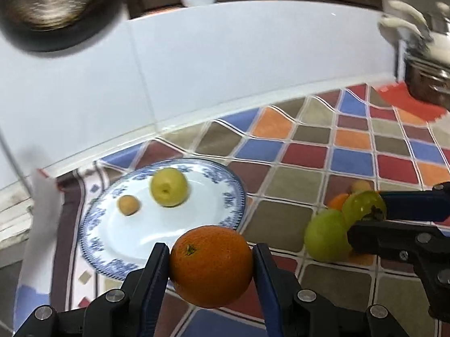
- the yellow apple located at (169, 186)_width (cm): 5.0
- the blue-patterned white plate located at (229, 212) camera depth (cm): 28.2
- the small orange fruit located at (128, 204) depth value (cm): 31.6
- the small orange fruit located at (128, 204)–the blue-patterned white plate located at (229, 212) distance (cm): 13.4
